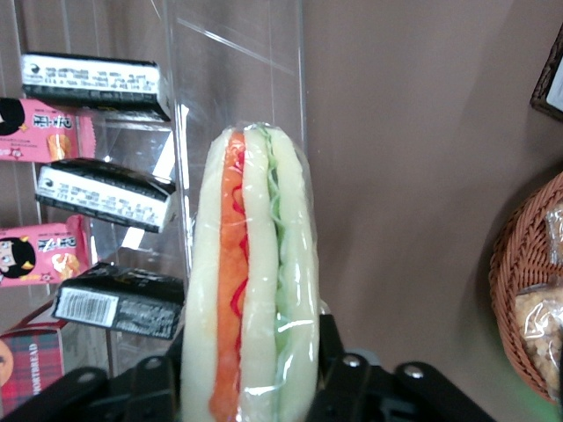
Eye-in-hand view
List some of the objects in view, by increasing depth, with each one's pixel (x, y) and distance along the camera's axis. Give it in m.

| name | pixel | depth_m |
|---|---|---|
| black snack package | [136, 90] | 0.198 |
| black snack package | [98, 189] | 0.201 |
| black snack package | [139, 301] | 0.211 |
| red plaid package | [40, 349] | 0.235 |
| pink snack package | [32, 130] | 0.263 |
| pink snack package | [47, 253] | 0.273 |
| clear plastic container | [225, 63] | 0.333 |
| brown wicker basket | [520, 258] | 0.341 |
| wrapped bread | [539, 309] | 0.350 |

